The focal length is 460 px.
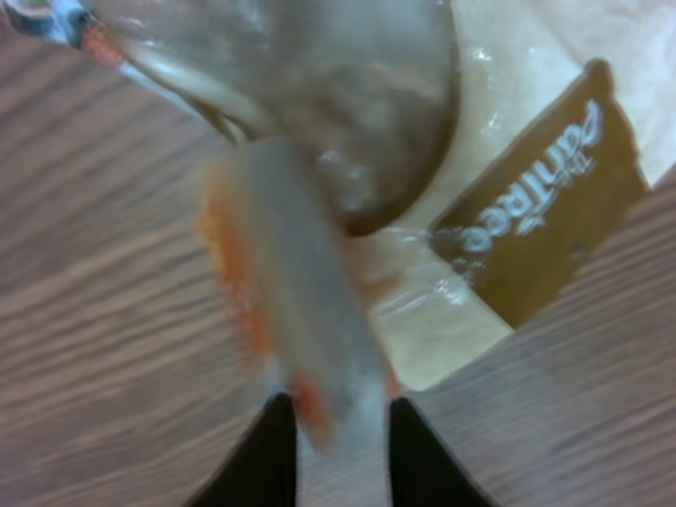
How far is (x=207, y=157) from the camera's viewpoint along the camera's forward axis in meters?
0.157

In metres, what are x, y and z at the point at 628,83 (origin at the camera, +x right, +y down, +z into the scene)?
(0.096, -0.056, 0.145)

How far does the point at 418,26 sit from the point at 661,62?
8.0cm

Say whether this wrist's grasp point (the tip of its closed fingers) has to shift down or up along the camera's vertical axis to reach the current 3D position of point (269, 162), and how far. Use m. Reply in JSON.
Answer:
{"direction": "up", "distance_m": 0.064}

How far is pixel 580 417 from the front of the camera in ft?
0.652

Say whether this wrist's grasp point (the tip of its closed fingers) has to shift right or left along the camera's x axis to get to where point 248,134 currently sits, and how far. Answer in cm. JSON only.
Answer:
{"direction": "left", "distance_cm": 3.3}

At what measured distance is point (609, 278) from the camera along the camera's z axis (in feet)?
0.572

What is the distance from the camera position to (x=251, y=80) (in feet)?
0.483

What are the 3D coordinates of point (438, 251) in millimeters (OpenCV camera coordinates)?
(37, -1, 165)

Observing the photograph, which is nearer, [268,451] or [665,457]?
[268,451]

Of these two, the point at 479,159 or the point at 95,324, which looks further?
the point at 95,324

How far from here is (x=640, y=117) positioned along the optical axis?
149 millimetres

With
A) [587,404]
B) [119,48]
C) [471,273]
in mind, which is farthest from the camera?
[587,404]

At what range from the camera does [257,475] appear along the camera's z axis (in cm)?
6.2

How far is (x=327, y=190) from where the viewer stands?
16.0 centimetres

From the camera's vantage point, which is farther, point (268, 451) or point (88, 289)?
point (88, 289)

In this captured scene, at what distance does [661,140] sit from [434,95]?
81 millimetres

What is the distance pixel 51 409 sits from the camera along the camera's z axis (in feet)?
0.638

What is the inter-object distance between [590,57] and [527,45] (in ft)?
0.070

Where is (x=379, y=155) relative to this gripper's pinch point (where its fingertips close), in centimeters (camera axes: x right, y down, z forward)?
(1.1, -6.8, 6.2)

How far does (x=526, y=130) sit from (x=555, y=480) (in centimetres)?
16.6

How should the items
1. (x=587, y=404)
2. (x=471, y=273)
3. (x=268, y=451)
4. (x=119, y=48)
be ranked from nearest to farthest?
(x=268, y=451) → (x=119, y=48) → (x=471, y=273) → (x=587, y=404)

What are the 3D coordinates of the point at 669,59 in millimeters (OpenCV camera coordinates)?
(108, -63, 142)

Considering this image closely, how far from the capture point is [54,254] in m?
0.169

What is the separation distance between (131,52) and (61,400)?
14.3 cm

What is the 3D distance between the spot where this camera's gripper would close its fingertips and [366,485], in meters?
0.138
